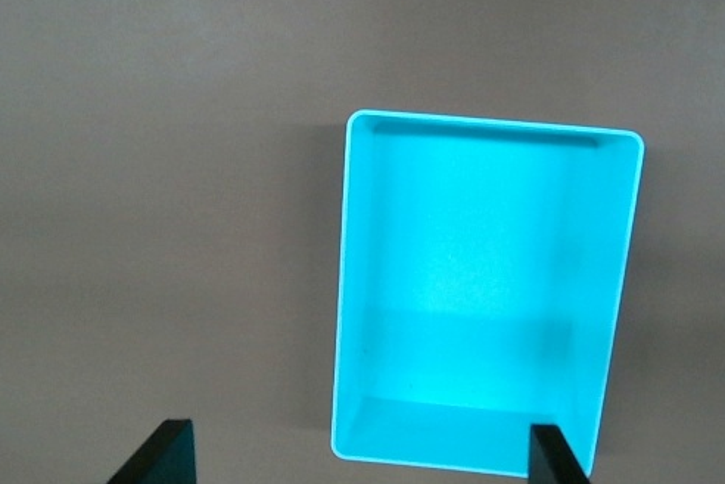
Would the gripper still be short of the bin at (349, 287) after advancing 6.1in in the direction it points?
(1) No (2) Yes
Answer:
(2) Yes
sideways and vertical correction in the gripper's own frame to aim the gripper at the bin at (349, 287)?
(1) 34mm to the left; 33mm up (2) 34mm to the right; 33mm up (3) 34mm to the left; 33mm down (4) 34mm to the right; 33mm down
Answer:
(3) 34mm to the left; 33mm down
